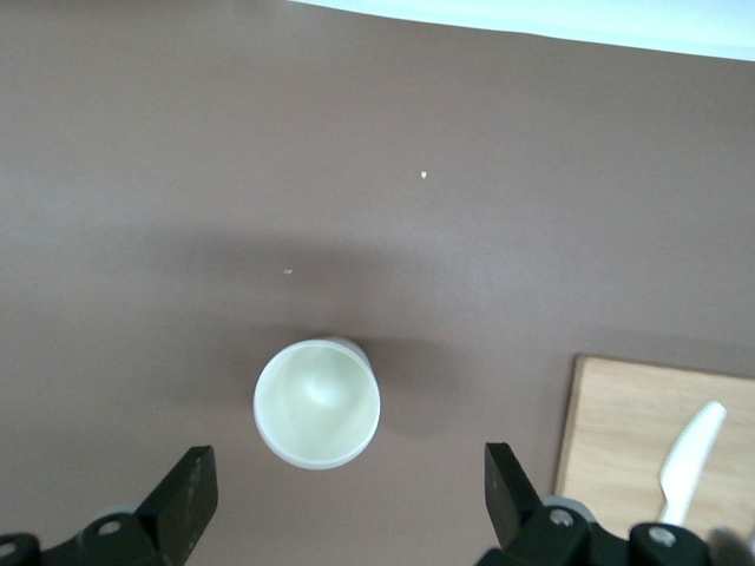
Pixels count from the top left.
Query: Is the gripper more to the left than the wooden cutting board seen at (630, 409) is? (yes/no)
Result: yes
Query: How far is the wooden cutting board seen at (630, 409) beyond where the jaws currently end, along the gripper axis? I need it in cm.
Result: Approx. 16.2 centimeters.
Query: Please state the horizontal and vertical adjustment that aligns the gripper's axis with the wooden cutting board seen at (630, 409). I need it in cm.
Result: Right 19.6 centimeters, then down 5.1 centimeters.
